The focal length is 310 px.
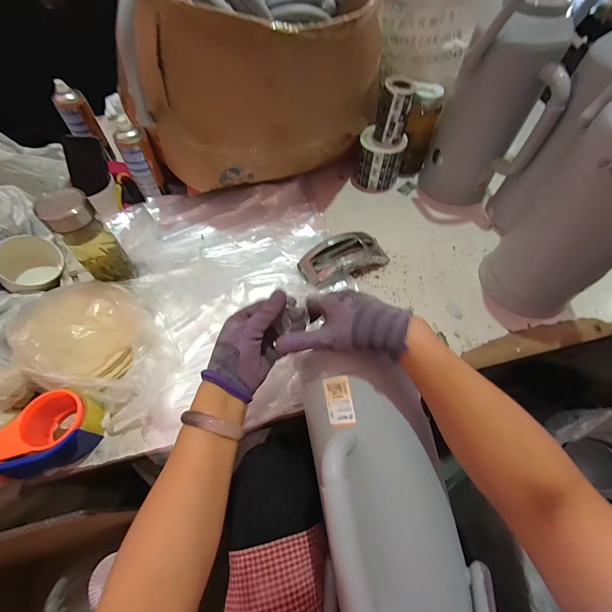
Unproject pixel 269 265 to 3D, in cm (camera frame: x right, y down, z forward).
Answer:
(-7.7, -8.4, 65.7)

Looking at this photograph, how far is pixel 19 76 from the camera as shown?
4.414 feet

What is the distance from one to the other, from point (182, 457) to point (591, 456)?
0.880 m

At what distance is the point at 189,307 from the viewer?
1.948 feet

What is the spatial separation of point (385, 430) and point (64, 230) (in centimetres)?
55.6

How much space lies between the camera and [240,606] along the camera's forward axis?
376mm

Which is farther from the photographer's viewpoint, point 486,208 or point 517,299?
point 486,208

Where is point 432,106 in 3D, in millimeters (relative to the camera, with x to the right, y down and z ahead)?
(280, -444, 696)

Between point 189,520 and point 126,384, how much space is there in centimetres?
28.1

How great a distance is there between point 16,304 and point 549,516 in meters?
0.836

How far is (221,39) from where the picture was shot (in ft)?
1.487

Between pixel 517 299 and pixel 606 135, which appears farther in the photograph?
pixel 517 299

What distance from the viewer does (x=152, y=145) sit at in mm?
668

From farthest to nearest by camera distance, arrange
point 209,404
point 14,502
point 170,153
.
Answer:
point 170,153
point 14,502
point 209,404

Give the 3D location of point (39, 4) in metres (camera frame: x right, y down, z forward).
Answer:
(-0.970, -1.097, 1.139)

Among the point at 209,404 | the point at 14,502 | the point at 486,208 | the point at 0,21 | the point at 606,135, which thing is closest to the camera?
the point at 209,404

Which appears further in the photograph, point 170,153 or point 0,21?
point 0,21

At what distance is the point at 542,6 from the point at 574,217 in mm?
360

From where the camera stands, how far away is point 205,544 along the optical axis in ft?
0.961

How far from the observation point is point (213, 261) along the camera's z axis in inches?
25.36

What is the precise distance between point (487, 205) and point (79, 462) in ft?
3.140

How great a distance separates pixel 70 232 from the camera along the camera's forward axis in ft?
1.642

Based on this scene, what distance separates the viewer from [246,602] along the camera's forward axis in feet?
1.231
